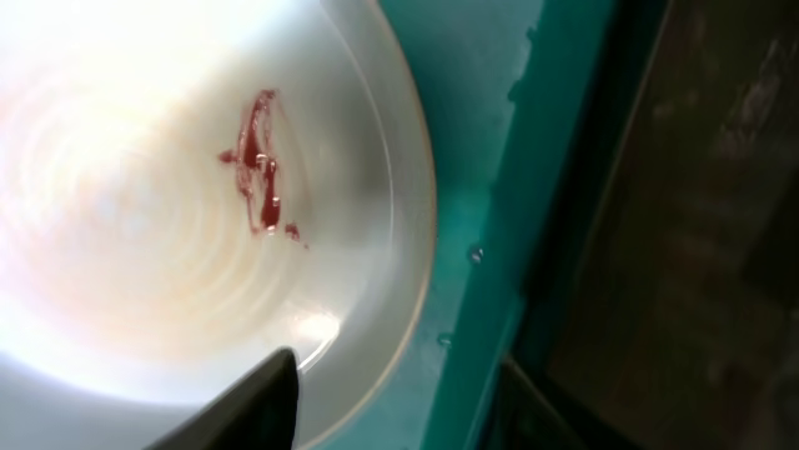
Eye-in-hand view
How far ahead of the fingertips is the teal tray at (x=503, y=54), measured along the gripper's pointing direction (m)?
Around 0.046 m to go.

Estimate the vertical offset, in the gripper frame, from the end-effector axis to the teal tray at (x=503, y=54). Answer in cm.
Go 6.7 cm up.

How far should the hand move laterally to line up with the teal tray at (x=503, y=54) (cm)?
Around 2.9 cm right.

